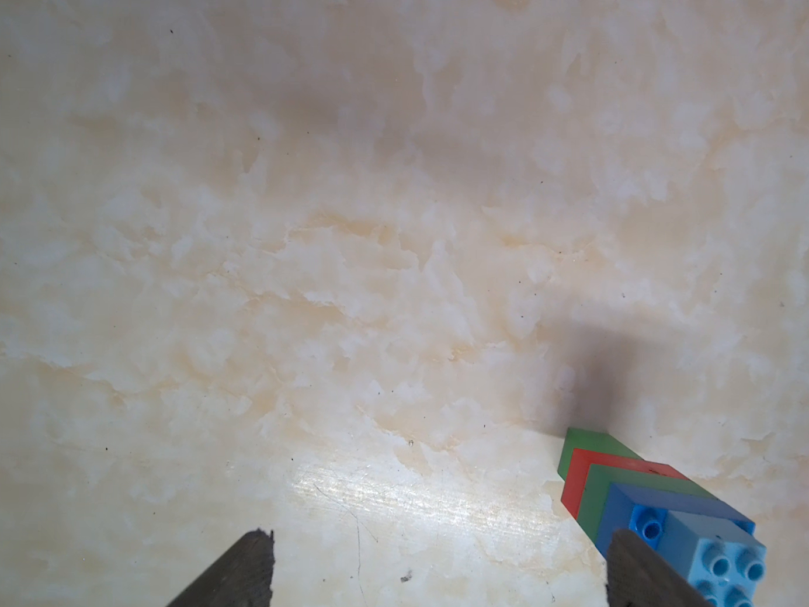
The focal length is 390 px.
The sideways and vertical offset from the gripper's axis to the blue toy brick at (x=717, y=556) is 110 mm right and 51 mm down.
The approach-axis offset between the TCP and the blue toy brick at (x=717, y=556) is 37 mm.
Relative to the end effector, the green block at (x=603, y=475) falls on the right.
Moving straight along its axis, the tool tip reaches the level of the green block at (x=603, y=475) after 83 mm.
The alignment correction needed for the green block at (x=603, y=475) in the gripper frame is 85 mm right and 57 mm down.
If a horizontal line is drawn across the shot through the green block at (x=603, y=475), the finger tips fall below it.
